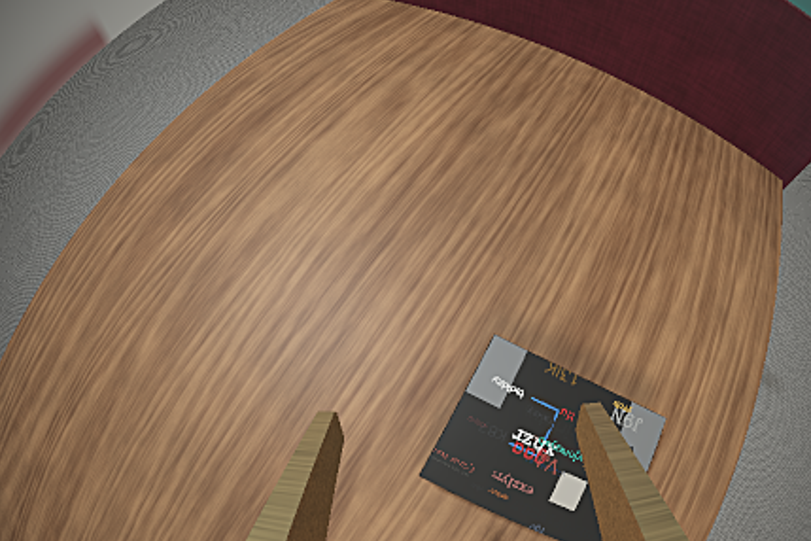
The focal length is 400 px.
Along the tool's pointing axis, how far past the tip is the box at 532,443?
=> 10.3 cm.
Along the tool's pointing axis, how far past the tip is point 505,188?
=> 32.7 cm.
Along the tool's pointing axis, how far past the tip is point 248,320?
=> 20.6 cm.
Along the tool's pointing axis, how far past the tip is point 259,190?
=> 32.7 cm.
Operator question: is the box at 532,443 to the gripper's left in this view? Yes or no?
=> No.
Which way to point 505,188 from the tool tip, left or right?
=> Right.
